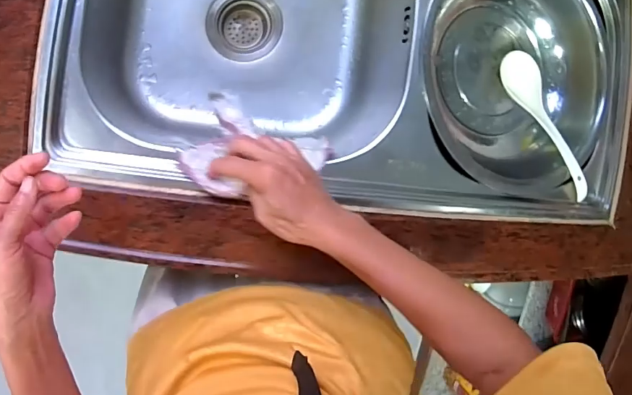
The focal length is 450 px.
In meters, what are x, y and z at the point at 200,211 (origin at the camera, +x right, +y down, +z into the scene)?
(-0.114, 0.015, 0.431)

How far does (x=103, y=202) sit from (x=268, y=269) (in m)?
0.19

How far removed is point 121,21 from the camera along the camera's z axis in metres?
0.53

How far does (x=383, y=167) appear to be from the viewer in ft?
1.59

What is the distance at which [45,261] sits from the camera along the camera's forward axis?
11.80 inches

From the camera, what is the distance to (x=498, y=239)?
0.51 m

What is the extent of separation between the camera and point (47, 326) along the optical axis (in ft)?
0.91

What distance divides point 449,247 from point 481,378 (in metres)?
0.18

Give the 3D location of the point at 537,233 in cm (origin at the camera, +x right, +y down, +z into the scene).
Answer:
(28.4, 5.3, 52.3)

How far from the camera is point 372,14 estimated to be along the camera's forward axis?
22.80 inches

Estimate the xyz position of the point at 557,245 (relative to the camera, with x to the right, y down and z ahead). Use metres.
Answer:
(0.323, 0.072, 0.535)

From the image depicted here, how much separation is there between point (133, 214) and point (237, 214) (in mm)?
105

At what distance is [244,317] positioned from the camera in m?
0.38

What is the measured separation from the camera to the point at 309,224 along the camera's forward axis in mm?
388

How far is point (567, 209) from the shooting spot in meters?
0.55
